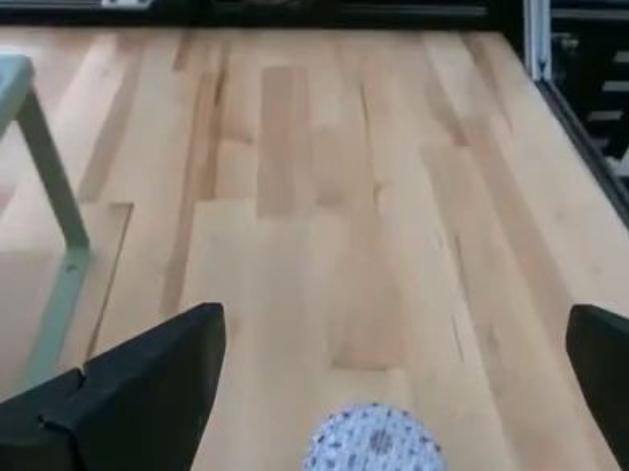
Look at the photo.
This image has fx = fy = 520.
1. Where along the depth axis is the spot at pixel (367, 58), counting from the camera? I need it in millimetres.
Around 615 millimetres.
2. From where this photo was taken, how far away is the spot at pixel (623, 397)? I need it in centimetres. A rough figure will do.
Estimated at 8 centimetres.
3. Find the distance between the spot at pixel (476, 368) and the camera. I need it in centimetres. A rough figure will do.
The spot at pixel (476, 368) sits about 33 centimetres away.
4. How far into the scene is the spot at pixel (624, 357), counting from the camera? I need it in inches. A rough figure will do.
I'd say 3 inches.
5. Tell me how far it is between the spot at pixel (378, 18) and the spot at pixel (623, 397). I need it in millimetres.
They're about 636 millimetres apart.
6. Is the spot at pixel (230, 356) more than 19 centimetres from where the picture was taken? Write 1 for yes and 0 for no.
1
